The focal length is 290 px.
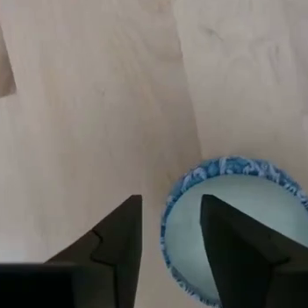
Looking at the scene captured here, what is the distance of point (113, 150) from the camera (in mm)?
151

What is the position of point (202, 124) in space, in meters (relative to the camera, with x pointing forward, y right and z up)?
(0.140, 0.023, 0.014)

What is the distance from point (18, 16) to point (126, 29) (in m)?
0.06

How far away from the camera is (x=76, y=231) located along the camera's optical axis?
16.3 cm

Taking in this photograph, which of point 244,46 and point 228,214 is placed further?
point 244,46

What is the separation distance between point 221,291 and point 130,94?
99 millimetres

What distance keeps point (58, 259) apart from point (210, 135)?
0.10 m

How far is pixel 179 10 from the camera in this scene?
13.5 centimetres

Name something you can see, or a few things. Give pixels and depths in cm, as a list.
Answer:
- blue-rimmed bowl (273, 204): 11.4 cm

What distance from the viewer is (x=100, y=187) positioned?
15.6 centimetres

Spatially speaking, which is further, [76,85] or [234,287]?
[76,85]

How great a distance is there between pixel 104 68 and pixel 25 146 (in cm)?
6.5

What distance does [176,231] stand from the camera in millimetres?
121

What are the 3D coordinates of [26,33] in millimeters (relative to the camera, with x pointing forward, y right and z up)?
(153, -70, 66)

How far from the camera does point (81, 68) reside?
14.9cm

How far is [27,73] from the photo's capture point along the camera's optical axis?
156mm

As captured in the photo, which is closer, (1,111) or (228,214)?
(228,214)

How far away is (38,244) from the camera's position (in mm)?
171
